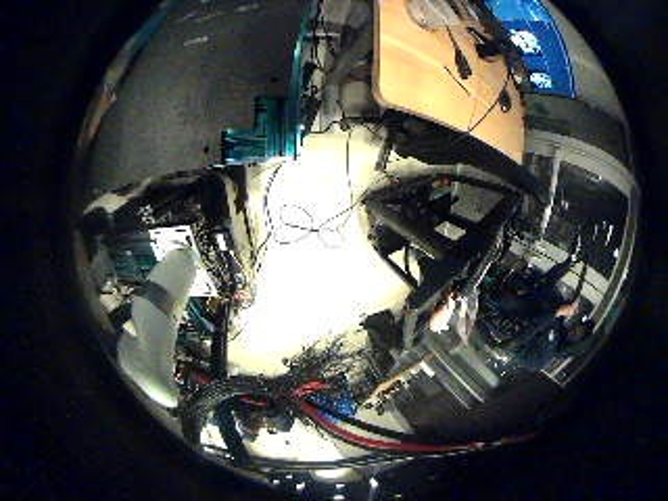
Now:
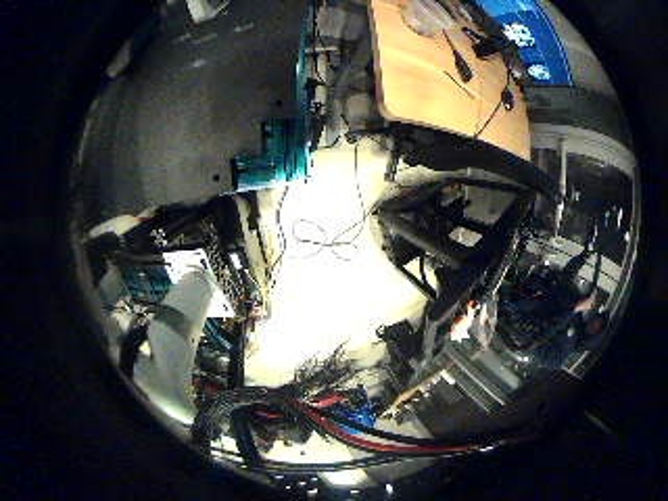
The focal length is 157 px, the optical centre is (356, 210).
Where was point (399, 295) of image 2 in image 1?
[382, 284]
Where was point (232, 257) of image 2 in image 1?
[218, 238]
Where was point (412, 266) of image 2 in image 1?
[396, 256]
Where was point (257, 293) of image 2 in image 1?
[242, 276]
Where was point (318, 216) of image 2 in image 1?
[306, 201]
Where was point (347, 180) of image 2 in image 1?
[337, 167]
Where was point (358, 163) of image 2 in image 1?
[349, 151]
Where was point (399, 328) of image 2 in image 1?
[381, 317]
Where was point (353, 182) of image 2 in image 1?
[344, 169]
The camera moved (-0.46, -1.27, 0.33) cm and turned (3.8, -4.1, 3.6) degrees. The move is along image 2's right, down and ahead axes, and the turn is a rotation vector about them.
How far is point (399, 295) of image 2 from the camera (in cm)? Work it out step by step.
Same point in image 1: (382, 284)
Lens distortion: too large to triangulate
Estimated depth ~ 155.9 cm
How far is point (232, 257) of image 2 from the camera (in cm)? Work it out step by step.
Same point in image 1: (218, 238)
Lens distortion: too large to triangulate
Estimated depth ~ 55.2 cm
